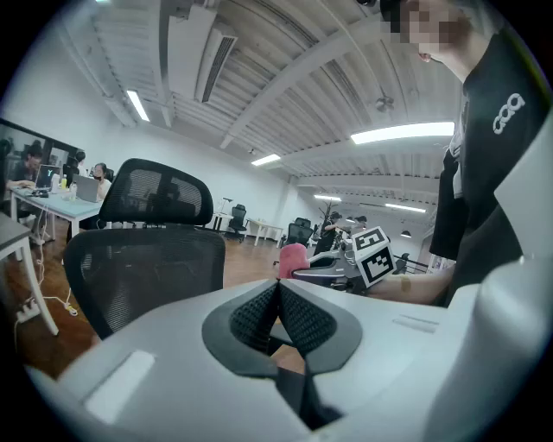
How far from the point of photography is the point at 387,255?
179 mm

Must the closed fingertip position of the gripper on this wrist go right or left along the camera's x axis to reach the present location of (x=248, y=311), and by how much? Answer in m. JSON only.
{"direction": "left", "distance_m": 0.027}

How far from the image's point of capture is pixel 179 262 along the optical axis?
0.312 metres

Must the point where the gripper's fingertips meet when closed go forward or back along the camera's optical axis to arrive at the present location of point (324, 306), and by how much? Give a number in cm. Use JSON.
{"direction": "back", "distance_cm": 4.6}

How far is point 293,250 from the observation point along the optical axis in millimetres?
275

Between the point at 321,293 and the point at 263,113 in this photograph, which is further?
the point at 263,113

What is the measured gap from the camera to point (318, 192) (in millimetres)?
4700

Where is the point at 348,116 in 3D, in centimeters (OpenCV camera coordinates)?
(105.0, -152.4, 152.2)

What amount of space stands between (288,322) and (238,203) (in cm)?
426.7

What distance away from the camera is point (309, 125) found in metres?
2.073

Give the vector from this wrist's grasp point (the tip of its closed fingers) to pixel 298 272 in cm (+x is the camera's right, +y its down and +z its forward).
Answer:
(3.3, 6.0, 14.4)

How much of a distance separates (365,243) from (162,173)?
484 millimetres

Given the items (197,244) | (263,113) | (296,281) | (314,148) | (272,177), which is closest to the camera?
(296,281)

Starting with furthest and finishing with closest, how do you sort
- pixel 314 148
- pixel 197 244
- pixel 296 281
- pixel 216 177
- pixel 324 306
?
pixel 216 177 → pixel 314 148 → pixel 197 244 → pixel 296 281 → pixel 324 306

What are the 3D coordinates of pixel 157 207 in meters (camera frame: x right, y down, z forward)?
(-0.317, -0.026, 0.270)

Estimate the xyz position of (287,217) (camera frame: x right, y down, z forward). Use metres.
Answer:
(0.325, -0.015, 4.805)

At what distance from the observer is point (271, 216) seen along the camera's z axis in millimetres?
4710

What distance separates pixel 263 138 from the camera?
2.958 metres

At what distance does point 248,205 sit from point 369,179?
3699mm

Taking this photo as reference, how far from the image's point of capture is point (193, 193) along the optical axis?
346mm

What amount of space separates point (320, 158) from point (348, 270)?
119.23 inches

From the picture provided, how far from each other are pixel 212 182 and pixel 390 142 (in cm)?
426.5

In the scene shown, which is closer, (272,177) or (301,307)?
(301,307)

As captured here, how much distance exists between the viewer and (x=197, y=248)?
37.2cm

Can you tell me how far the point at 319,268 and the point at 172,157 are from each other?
4473 mm

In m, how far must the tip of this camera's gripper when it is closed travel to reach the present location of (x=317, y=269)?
0.164

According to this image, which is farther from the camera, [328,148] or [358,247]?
[328,148]
